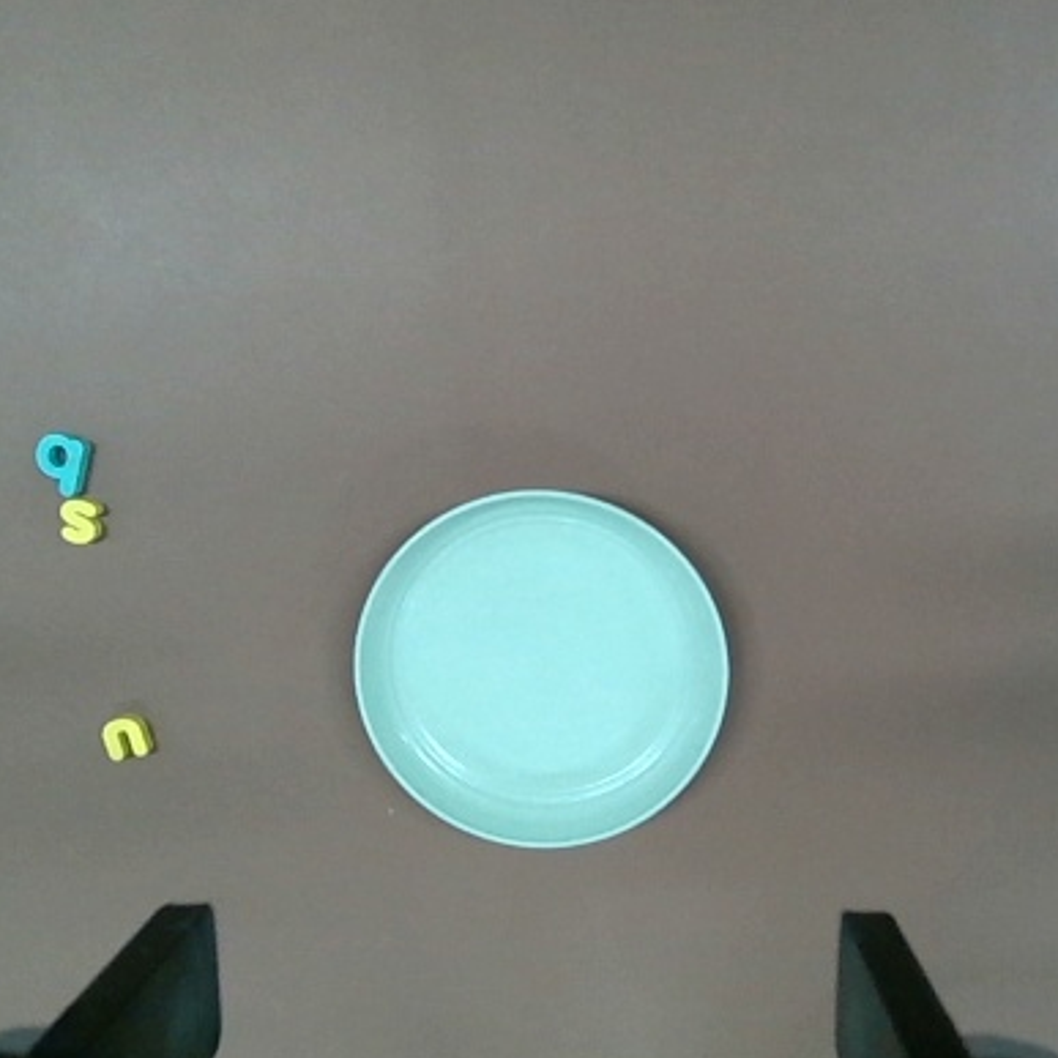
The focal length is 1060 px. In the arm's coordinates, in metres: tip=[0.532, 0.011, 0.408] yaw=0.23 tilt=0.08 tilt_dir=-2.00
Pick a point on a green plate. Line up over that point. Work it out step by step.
Green plate: at (545, 668)
Going straight down, the gripper lands at: (616, 530)
Error right in the picture: about -0.040 m
Error up in the picture: about -0.078 m
Picture right, in the arm's axes = (cos(yaw), sin(yaw)) = (cos(0.23), sin(0.23)) = (0.974, 0.228)
Picture up, in the arm's axes = (-sin(yaw), cos(yaw)) = (-0.228, 0.974)
Move = error right * picture right + error up * picture up = -0.040 * (0.974, 0.228) + (-0.078) * (-0.228, 0.974) = (-0.021, -0.085) m
Goal = tip + move = (0.532, 0.011) + (-0.021, -0.085) = (0.511, -0.074) m
Length of the move = sqrt((-0.021)^2 + (-0.085)^2) = 0.088 m
Lined up already (within 0.02 m)? 0.088 >= 0.02, so no
